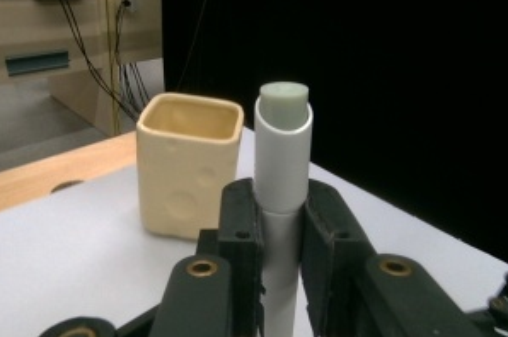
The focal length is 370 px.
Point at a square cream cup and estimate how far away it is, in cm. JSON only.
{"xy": [188, 165], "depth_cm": 28.8}
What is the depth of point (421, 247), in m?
0.377
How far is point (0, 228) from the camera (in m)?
0.325
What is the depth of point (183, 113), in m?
0.345
